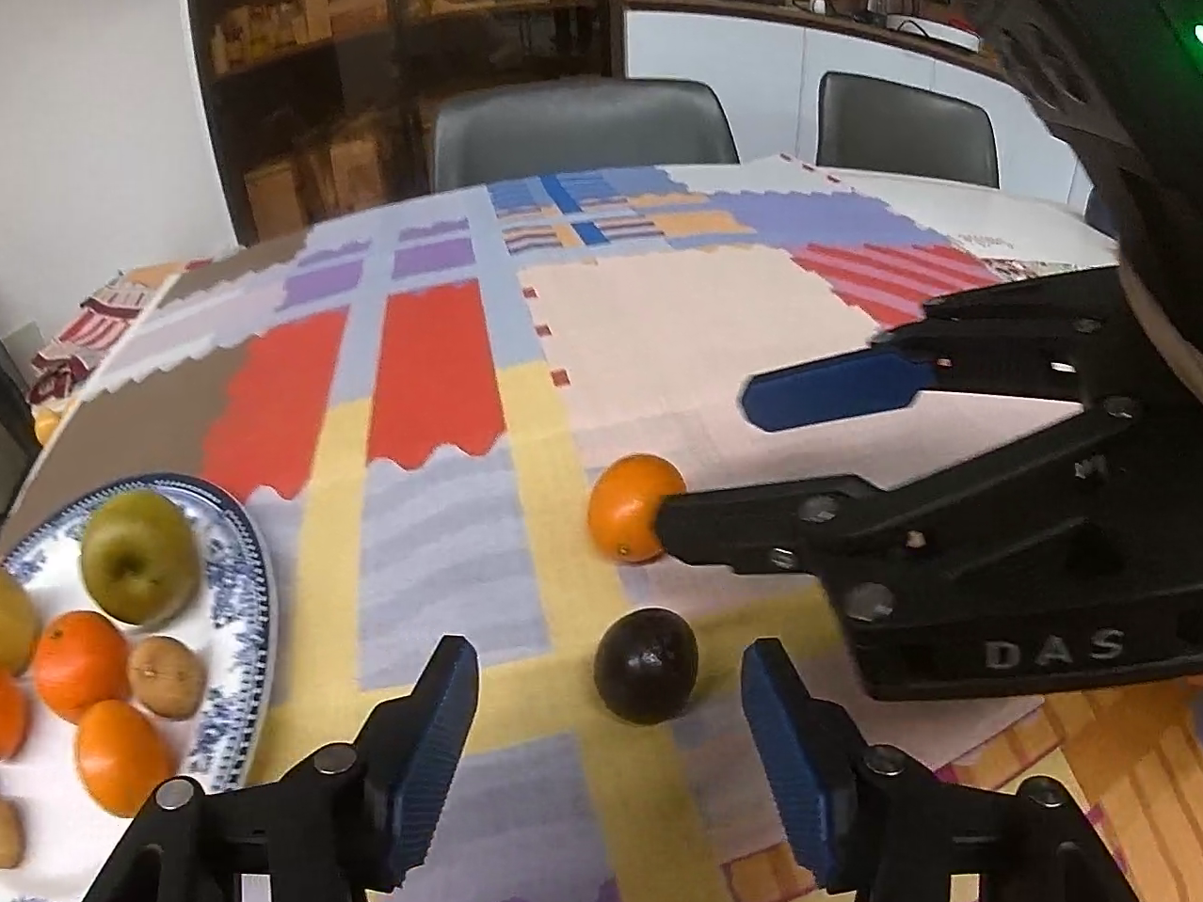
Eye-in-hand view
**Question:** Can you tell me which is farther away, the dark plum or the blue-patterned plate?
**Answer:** The blue-patterned plate

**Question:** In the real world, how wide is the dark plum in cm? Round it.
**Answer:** 3 cm

